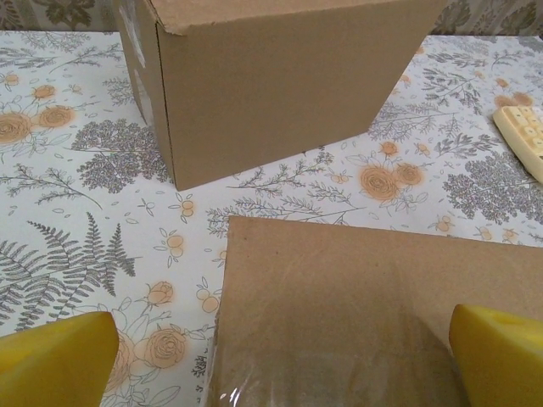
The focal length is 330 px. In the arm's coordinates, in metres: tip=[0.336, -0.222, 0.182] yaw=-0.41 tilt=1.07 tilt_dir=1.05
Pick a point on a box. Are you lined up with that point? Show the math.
Box: at (246, 84)
Spot straight below the gripper: (280, 324)
Gap right in the picture ≈ -0.011 m
Gap up in the picture ≈ 0.172 m
Picture right, in the arm's axes = (cos(yaw), sin(yaw)) = (cos(-0.41), sin(-0.41)) = (0.917, -0.399)
Picture up, in the arm's axes = (-sin(yaw), cos(yaw)) = (0.399, 0.917)
Move = gap right × picture right + gap up × picture up = -0.011 × (0.917, -0.399) + 0.172 × (0.399, 0.917) = (0.059, 0.162) m
Goal = tip + move = (0.336, -0.222) + (0.059, 0.162) = (0.395, -0.060) m
Length of the move = √(0.059² + 0.162²) = 0.172 m
Lined up (within 0.02 m)? 0.172 ≥ 0.02, so no
